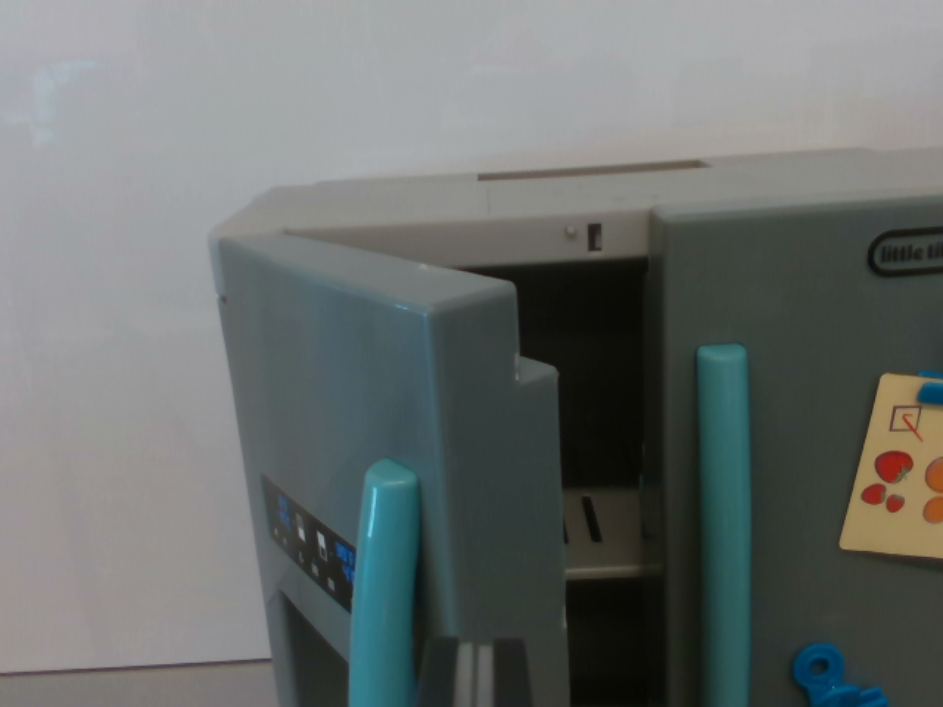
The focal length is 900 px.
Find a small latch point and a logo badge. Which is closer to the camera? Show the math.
Small latch point: pixel (594, 236), depth ~ 36.4 cm
Logo badge: pixel (906, 254), depth ~ 32.9 cm
Comparison: 32.9 < 36.4
Closer: logo badge
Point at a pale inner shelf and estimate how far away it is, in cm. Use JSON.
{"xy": [601, 535], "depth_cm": 44.1}
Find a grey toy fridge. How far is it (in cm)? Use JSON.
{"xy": [590, 199], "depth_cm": 39.0}
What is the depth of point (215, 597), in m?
0.642
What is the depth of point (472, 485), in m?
0.261
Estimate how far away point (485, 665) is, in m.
0.138
